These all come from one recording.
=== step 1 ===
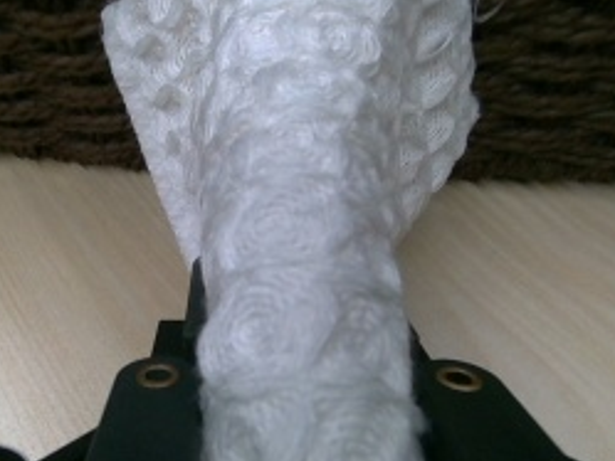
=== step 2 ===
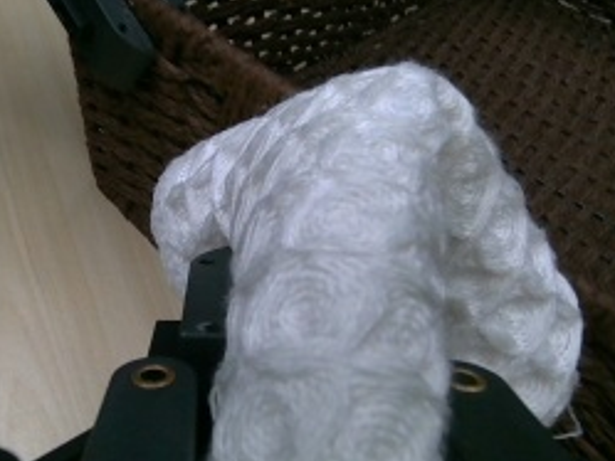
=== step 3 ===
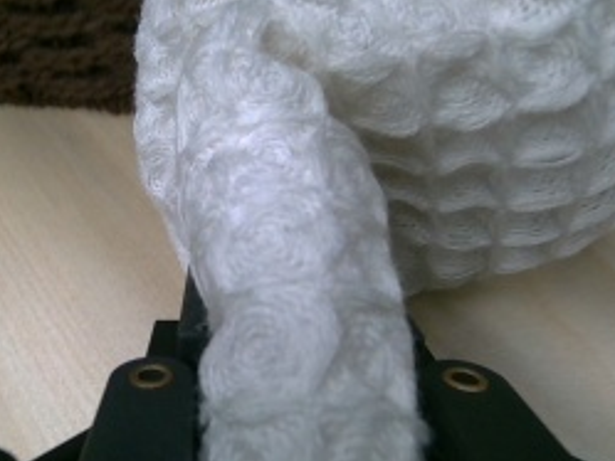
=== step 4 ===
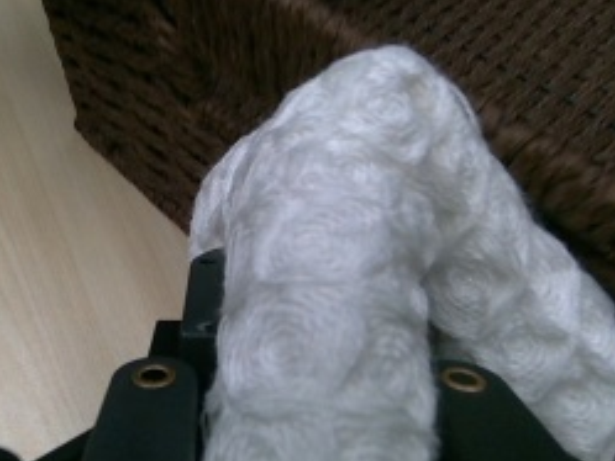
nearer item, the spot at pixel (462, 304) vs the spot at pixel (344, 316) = The spot at pixel (344, 316).
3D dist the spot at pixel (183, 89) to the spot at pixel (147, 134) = 43mm.
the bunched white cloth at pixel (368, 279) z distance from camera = 68mm.
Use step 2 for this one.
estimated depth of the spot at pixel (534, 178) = 318mm.
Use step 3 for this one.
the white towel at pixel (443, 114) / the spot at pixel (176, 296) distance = 82mm.
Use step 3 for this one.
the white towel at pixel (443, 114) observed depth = 79mm.
